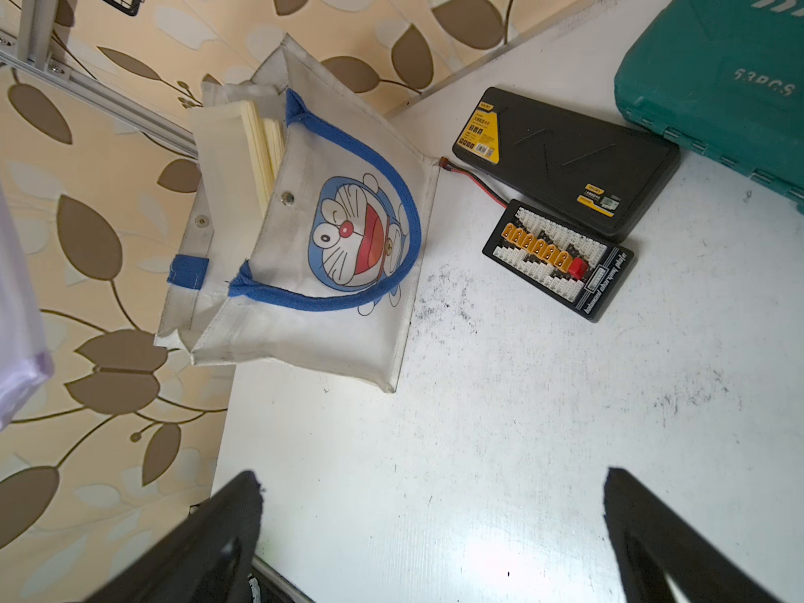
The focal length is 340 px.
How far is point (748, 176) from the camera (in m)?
0.244
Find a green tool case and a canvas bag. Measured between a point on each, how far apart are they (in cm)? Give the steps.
Green tool case: pixel (770, 83), depth ≈ 23.1 cm
Canvas bag: pixel (311, 305), depth ≈ 32.2 cm
Difference across the image ≈ 37.1 cm
Depth difference = 32.2 − 23.1 = 9.1 cm
Straight-line distance = √(difference across the image² + depth difference²) = √(37.1² + 9.1²) = 38.2 cm
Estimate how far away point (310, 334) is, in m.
0.370
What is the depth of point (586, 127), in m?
0.334
